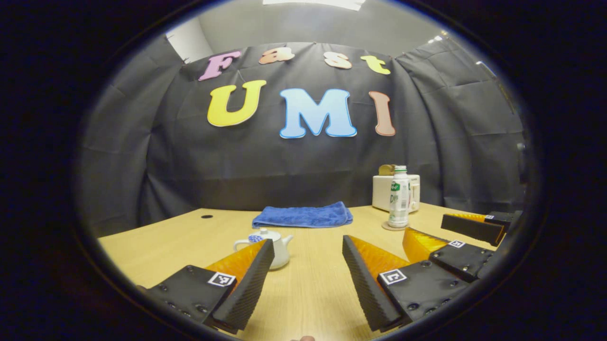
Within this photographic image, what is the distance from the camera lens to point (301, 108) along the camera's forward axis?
716 mm

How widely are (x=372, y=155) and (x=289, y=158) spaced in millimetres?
432

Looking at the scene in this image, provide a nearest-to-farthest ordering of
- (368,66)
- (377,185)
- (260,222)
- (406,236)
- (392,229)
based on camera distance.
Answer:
(406,236), (392,229), (260,222), (377,185), (368,66)

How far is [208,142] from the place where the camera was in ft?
2.275

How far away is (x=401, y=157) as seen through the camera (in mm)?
743

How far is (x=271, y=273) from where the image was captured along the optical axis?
0.748 feet

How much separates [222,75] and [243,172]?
2.668 feet

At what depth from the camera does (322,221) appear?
50.7 centimetres

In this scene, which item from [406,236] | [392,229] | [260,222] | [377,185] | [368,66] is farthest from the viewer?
[368,66]

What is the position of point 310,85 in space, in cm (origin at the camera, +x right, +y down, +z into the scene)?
(3.8, -56.4, 72.6)

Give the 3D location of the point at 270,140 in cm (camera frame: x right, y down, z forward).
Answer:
(-16.2, -18.3, 71.0)

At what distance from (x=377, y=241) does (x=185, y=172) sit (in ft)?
3.181

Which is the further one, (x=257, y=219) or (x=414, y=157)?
(x=414, y=157)

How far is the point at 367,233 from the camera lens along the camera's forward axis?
0.397 m

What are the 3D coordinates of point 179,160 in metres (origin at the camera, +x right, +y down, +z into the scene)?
(-0.729, -0.088, 0.669)

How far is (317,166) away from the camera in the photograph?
71.3 cm

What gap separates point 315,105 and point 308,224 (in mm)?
645

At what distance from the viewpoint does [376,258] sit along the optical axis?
0.292ft

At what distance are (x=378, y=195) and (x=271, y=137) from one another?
609mm

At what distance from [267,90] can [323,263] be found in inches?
35.98

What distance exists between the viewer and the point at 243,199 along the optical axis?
2.343ft

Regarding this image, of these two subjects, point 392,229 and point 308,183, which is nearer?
point 392,229
